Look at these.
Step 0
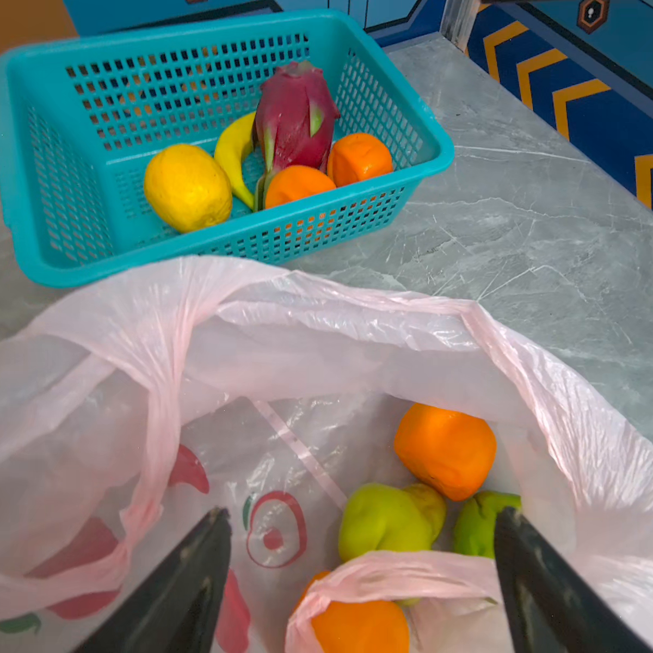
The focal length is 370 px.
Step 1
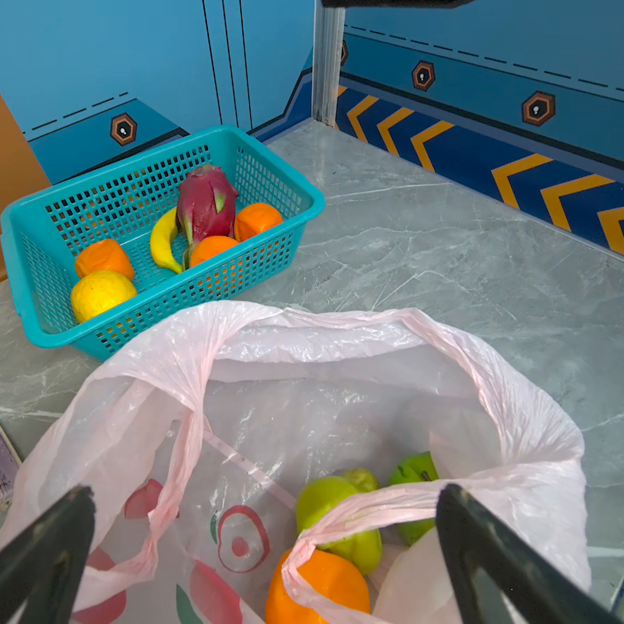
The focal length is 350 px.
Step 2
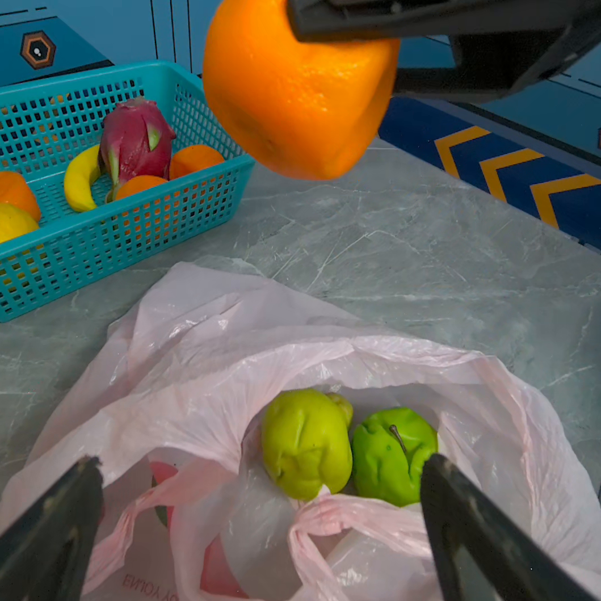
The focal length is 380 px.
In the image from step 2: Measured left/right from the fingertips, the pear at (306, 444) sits 3.1 centimeters right.
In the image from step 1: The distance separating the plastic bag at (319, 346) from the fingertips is 14.5 centimeters.
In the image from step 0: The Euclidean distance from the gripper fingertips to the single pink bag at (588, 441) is 14.1 centimeters.
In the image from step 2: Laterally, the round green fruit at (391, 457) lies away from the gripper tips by 8.7 centimeters right.
